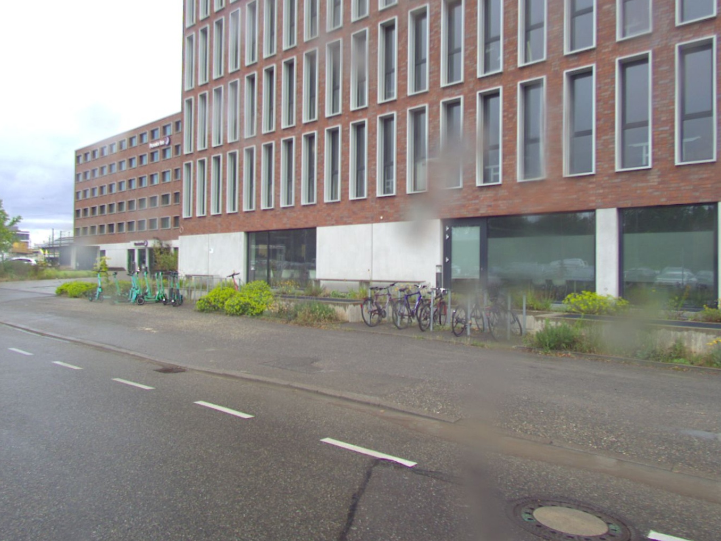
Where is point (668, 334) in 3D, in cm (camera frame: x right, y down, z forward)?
(538, 108, 962)

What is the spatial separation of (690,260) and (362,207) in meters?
10.6

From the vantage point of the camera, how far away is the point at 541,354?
10313 mm

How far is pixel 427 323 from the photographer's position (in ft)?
42.6

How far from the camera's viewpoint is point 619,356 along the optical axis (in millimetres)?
9598

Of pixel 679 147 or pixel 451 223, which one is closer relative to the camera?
pixel 679 147

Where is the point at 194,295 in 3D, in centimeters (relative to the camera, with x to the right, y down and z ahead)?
(-723, 105, 2281)

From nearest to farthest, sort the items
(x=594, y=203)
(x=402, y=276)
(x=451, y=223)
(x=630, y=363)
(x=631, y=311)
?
(x=630, y=363) < (x=631, y=311) < (x=594, y=203) < (x=451, y=223) < (x=402, y=276)

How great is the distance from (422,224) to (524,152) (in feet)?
13.1

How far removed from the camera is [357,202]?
2053 cm

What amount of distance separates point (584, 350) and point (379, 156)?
11.6 meters

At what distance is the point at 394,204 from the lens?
1905cm

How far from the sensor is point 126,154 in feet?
251

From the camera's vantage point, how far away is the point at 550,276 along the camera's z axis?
15667mm

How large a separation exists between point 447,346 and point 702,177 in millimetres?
7540

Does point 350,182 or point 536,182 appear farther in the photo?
point 350,182

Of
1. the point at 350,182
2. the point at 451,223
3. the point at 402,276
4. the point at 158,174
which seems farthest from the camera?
the point at 158,174

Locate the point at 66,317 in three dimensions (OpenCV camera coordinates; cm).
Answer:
(-981, 152, 1728)

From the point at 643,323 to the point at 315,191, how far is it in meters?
14.1

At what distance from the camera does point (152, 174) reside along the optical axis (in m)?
71.3

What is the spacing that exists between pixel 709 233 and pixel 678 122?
9.18 feet

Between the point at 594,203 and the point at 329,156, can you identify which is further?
the point at 329,156

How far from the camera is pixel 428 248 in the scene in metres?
18.1
